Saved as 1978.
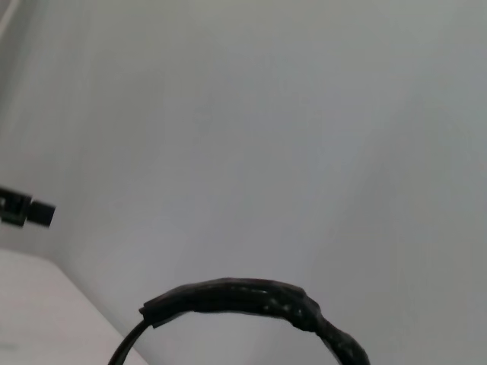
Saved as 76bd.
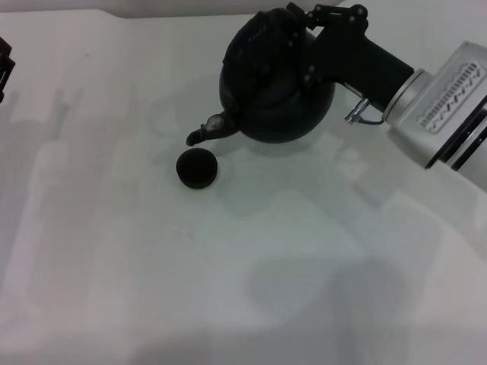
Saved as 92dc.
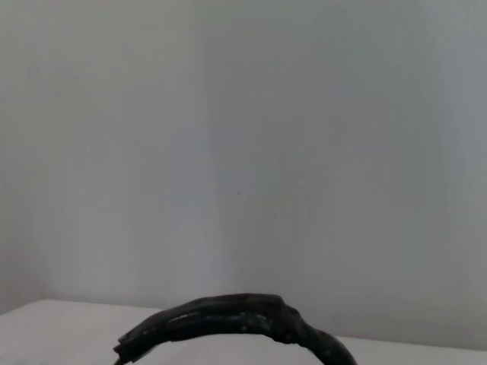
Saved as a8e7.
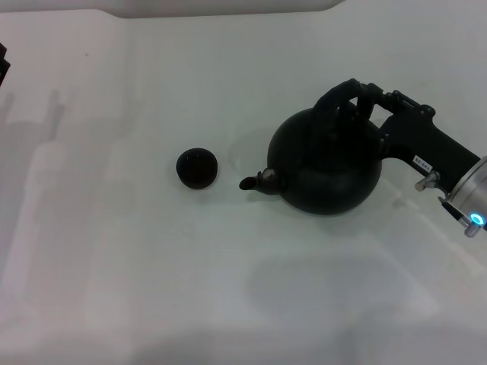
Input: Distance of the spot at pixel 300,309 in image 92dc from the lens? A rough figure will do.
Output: Roughly 21 inches
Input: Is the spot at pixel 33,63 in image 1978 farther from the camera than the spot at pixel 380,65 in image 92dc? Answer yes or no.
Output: Yes
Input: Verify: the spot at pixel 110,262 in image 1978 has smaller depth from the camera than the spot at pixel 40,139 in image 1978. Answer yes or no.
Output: Yes
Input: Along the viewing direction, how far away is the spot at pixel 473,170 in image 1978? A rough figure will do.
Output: Roughly 16 inches
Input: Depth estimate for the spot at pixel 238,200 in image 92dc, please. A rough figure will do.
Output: Roughly 22 inches
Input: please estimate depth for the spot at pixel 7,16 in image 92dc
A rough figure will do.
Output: Roughly 28 inches
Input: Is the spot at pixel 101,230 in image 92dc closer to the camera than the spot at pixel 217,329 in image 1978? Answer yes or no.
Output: No
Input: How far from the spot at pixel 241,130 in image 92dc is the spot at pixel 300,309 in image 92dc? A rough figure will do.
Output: Roughly 9 inches
